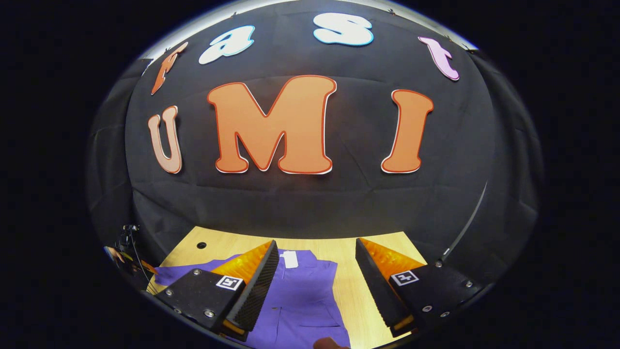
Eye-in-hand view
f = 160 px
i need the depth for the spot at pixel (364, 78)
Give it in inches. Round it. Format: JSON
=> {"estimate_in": 12}
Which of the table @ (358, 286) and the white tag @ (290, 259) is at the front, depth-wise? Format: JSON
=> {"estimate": "table"}
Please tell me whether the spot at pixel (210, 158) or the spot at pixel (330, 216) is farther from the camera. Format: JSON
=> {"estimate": "spot at pixel (330, 216)"}
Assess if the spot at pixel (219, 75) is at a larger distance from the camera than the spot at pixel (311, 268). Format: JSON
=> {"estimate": false}
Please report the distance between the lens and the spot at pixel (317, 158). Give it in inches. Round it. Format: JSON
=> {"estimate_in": 17}
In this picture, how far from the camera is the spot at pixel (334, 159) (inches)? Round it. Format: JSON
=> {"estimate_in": 17}
